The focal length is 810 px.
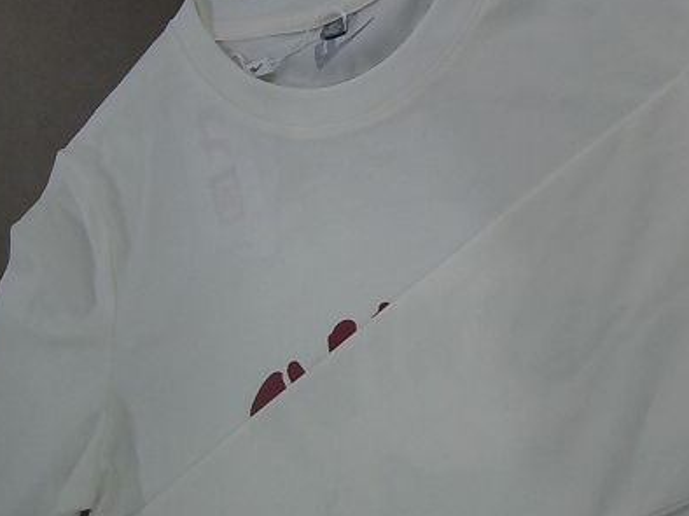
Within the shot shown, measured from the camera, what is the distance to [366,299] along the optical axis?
0.41 meters

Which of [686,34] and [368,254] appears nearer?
[686,34]

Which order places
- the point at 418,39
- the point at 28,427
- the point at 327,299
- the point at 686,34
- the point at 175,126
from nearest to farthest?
1. the point at 686,34
2. the point at 418,39
3. the point at 327,299
4. the point at 175,126
5. the point at 28,427

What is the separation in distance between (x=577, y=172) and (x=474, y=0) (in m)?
0.10

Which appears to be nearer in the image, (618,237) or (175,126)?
(618,237)

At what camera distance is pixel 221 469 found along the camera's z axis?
0.46 m

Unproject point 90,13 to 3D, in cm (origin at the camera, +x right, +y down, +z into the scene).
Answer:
(-15.7, -15.2, 51.0)

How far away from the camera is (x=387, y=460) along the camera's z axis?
410 millimetres

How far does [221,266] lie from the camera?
0.46 m

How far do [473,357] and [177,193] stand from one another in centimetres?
20.0

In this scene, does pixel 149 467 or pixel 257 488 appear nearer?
pixel 257 488

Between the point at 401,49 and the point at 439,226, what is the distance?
0.09m

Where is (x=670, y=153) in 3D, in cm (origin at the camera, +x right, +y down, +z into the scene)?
(14.1, -4.5, 33.8)

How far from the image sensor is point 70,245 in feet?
1.70

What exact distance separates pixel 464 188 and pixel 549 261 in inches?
2.18

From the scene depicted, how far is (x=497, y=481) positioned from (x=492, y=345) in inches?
2.49

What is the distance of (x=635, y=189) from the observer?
1.136ft

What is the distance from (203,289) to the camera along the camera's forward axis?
46.8 centimetres

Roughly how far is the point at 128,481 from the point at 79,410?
2.17 inches

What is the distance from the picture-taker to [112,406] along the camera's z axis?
1.653 ft

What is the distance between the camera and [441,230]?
39.4 cm

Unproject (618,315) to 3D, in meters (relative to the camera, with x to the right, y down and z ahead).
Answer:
(0.121, 0.026, 0.351)

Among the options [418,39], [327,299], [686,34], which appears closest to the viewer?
[686,34]
